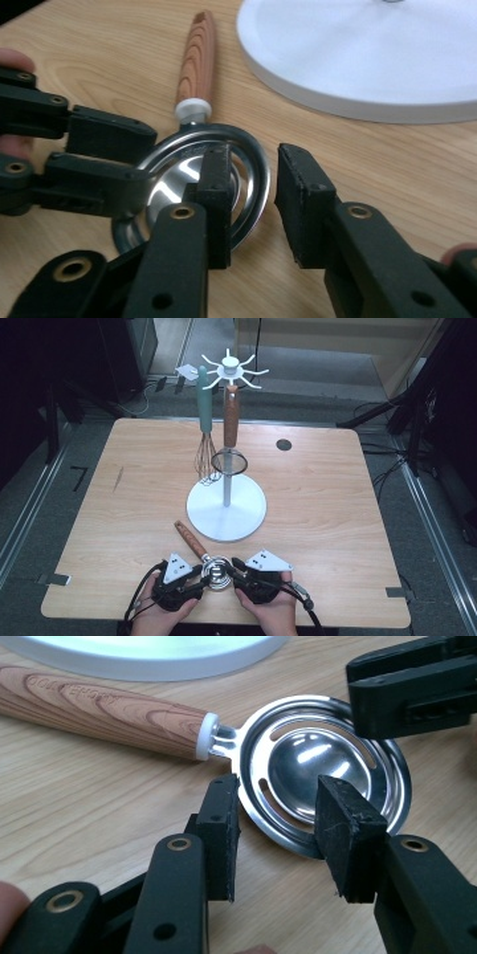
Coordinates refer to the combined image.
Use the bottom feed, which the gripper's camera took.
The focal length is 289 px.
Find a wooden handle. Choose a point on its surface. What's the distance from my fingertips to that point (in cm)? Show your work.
Where the fingertips would meet: pixel (273, 813), depth ≈ 11.4 cm
Wooden handle: pixel (88, 706), depth ≈ 10.6 cm
Forward = object depth - fingertip depth = 10.6 - 11.4 = -0.8 cm
Right of the fingertips ≈ -6.9 cm
Down from the fingertips ≈ -4.0 cm
Total distance = sqrt(forward^2 + right^2 + down^2) = sqrt((-0.8)^2 + (-6.9)^2 + (-4.0)^2) = 8.0 cm
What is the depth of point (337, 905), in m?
0.10
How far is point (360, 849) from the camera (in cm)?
6.9
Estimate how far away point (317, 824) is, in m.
0.09
